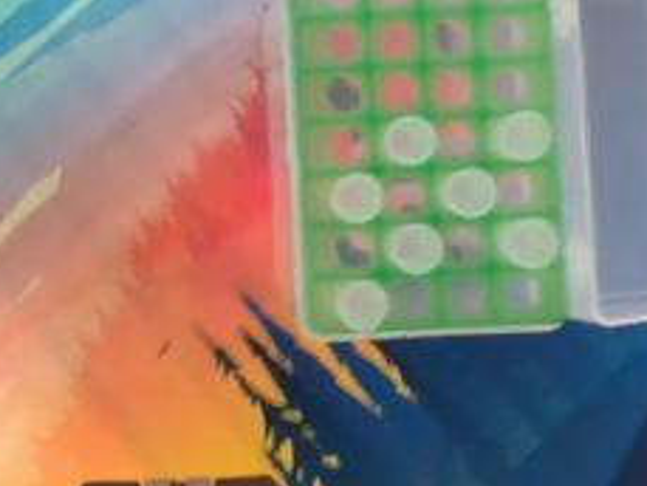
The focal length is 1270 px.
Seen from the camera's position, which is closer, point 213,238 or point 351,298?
point 351,298

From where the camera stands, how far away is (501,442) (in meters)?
0.567

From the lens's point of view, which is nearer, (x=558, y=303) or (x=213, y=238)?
(x=558, y=303)

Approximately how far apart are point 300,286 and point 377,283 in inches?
1.03

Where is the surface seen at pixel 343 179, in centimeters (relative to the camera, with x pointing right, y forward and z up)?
(0.6, 40.8, 2.0)

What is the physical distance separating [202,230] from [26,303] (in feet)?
0.267

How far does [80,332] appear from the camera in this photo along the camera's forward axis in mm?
542

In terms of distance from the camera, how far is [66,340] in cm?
54.1

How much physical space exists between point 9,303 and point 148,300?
5.9 centimetres

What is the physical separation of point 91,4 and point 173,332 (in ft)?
0.477

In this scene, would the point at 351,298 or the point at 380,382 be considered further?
the point at 380,382

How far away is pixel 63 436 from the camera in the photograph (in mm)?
543

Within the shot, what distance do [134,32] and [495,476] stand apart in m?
0.246

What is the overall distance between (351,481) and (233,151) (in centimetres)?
15.1

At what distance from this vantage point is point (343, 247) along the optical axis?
1.353ft

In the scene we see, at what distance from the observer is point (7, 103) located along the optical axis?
21.02 inches

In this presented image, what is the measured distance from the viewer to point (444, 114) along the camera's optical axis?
0.416 metres

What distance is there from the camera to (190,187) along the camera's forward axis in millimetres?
545

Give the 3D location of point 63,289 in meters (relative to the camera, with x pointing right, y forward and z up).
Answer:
(-0.111, 0.540, -0.020)

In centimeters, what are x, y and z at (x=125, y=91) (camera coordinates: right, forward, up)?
(-8.5, 54.0, 6.5)

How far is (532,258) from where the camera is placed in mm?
415
